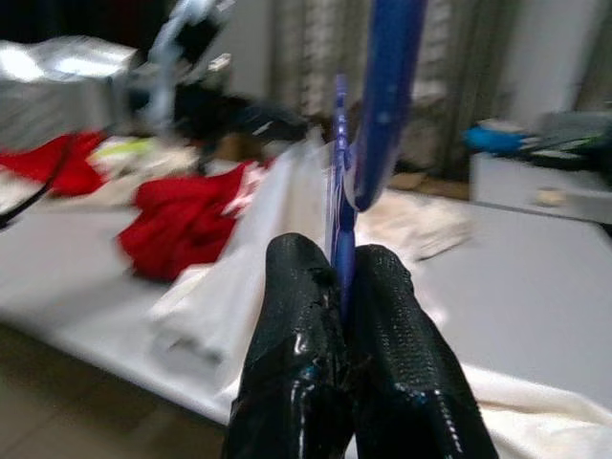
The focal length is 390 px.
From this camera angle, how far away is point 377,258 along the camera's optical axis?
0.271 feet

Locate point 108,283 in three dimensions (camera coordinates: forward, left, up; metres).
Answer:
(0.450, 0.231, -0.067)

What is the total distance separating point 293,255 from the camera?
8.3cm

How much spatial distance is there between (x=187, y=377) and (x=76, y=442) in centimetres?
70.5

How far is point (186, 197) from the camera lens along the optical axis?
1.788 ft

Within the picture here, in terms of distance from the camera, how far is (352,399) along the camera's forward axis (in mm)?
64

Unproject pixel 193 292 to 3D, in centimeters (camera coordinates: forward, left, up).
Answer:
(34.0, 9.9, -5.8)

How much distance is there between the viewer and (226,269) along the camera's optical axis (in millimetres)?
360

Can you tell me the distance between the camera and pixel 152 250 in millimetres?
462

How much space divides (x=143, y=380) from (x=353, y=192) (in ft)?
1.028

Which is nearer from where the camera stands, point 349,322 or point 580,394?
point 349,322

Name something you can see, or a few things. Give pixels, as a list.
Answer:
- hanger [381,105]

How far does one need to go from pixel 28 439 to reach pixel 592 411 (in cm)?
100.8

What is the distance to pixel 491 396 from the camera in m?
0.265

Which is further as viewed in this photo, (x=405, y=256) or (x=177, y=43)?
(x=405, y=256)

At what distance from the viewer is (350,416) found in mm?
63

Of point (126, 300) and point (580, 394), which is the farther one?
point (126, 300)

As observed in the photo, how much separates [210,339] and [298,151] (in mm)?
171
